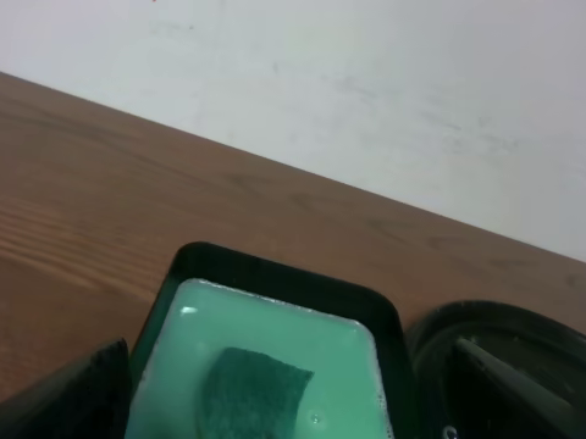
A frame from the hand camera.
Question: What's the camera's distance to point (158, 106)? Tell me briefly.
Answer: Approximately 583 mm.

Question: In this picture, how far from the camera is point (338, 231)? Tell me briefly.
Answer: Point (338, 231) sits about 501 mm away.

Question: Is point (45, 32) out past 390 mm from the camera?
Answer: Yes.

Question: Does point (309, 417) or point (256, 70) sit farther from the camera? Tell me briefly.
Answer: It would be point (256, 70).

